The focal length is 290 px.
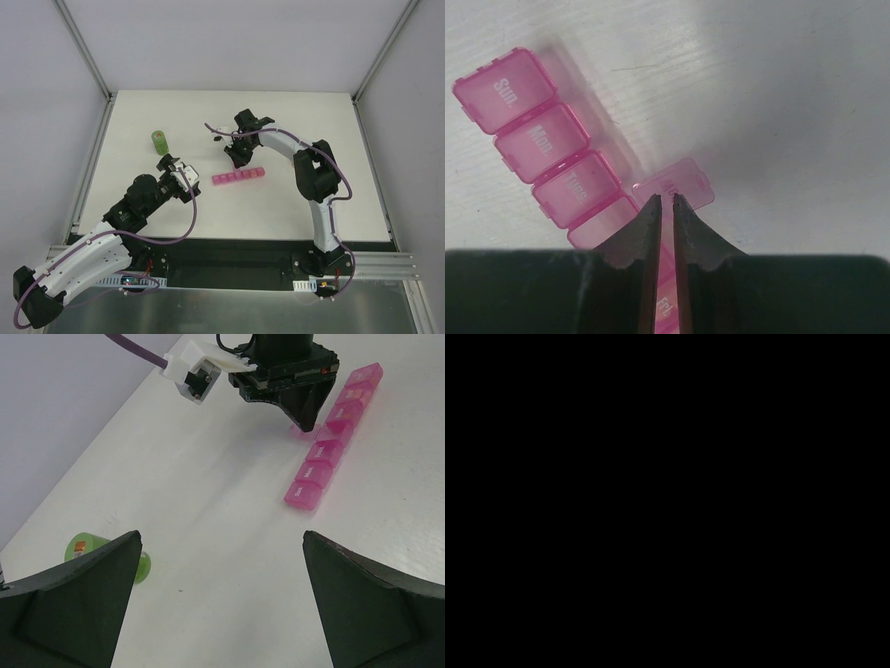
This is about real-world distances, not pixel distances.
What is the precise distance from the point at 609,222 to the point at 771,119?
103 mm

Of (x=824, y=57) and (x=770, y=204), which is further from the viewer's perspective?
(x=770, y=204)

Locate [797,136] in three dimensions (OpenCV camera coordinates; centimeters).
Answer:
(6.7, -1.6, 14.6)

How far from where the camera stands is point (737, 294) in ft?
0.103

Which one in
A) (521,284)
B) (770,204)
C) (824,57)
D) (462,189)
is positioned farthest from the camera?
(462,189)

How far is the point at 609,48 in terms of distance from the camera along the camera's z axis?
14.6cm

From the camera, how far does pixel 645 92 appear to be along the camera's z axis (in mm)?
151

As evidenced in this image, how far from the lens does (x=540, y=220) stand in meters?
0.195

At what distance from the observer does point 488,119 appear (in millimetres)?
147

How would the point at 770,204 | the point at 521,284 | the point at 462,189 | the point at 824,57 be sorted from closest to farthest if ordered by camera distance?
the point at 521,284 < the point at 824,57 < the point at 770,204 < the point at 462,189

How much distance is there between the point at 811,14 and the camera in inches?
4.95

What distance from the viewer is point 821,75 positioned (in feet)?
0.440

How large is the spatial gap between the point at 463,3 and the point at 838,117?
0.200 meters

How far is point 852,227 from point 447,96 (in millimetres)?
248

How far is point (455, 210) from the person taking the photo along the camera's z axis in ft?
0.671

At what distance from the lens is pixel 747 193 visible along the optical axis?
163mm

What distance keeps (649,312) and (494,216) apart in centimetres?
17.2

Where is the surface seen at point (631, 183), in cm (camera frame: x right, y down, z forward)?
(-2.2, 1.0, 17.2)

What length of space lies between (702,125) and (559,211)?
0.305 feet

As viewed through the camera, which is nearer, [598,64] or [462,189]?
[598,64]

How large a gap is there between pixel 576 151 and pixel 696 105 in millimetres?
68

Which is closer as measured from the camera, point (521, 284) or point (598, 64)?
point (521, 284)

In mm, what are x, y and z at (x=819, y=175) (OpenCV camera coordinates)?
(81, 5, 152)
